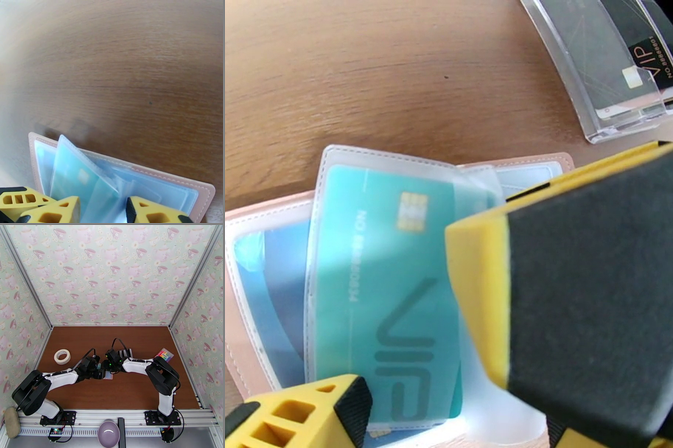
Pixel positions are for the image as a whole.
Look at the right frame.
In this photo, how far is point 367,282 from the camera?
0.304 ft

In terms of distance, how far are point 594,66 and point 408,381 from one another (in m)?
0.162

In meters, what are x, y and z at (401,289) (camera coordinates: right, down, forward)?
(-0.015, 0.020, 0.096)

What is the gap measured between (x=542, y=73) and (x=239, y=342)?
0.170m

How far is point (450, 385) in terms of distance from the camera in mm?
100

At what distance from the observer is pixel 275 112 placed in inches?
3.47

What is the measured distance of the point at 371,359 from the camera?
9.2 centimetres

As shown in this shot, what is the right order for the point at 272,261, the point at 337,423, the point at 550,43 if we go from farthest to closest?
the point at 550,43 → the point at 272,261 → the point at 337,423

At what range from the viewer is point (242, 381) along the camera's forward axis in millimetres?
76

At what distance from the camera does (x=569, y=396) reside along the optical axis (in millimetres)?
41

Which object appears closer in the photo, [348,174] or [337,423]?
[337,423]

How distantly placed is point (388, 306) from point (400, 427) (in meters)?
0.048

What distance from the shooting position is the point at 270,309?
0.274 feet

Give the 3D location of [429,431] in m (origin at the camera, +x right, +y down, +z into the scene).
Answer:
(-0.008, 0.079, 0.099)

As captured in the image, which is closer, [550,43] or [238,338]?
[238,338]

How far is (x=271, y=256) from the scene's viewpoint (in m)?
0.086

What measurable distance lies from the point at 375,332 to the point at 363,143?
2.44 inches

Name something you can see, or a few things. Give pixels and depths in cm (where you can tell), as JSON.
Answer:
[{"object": "teal credit card", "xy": [386, 295], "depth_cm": 9.4}, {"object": "single sleeve", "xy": [348, 159], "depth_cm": 9.5}, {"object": "clear stand", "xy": [577, 59]}]
